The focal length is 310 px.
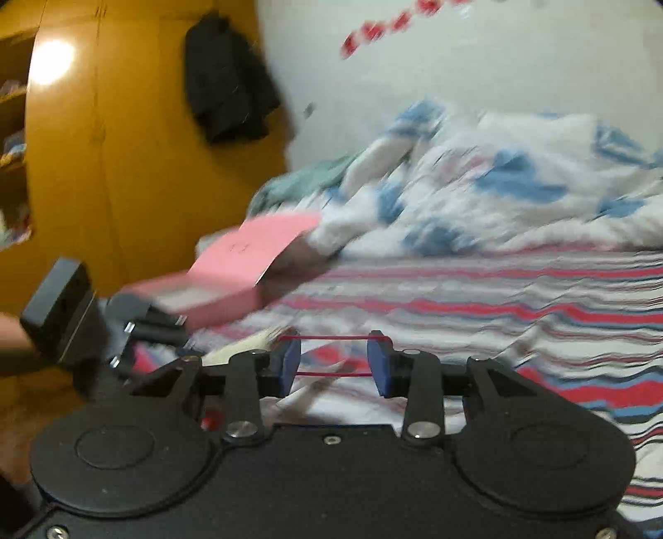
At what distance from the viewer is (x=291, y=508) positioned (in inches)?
1.52

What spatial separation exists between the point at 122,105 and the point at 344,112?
122.4 cm

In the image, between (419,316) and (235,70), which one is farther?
(235,70)

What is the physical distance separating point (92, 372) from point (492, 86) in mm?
1511

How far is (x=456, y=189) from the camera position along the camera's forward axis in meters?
0.75

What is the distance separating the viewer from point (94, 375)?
7.70 inches

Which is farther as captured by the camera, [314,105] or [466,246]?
[314,105]

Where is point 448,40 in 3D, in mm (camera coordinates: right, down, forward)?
(536, -1064, 1062)

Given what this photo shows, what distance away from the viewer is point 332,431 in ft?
0.18

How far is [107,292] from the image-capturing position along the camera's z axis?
1.19 m

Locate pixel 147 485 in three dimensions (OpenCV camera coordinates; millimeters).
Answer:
(-32, 38, 37)

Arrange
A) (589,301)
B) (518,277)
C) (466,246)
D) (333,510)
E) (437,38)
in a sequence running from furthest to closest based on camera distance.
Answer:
(437,38), (466,246), (518,277), (589,301), (333,510)

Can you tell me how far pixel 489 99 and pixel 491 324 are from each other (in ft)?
3.88

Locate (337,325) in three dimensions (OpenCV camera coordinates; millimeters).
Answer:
(7, 82, 449)

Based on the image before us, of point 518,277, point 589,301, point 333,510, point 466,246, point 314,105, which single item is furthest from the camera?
point 314,105

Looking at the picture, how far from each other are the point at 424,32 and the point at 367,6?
39.2 centimetres

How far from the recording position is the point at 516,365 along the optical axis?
0.25 meters

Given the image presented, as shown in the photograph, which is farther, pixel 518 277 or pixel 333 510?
pixel 518 277

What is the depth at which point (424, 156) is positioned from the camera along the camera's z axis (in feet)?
2.73

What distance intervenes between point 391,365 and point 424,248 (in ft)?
2.19

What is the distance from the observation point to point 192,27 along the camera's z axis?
1295 mm

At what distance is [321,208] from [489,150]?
54.4 cm

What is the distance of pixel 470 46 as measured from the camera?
101.2 centimetres
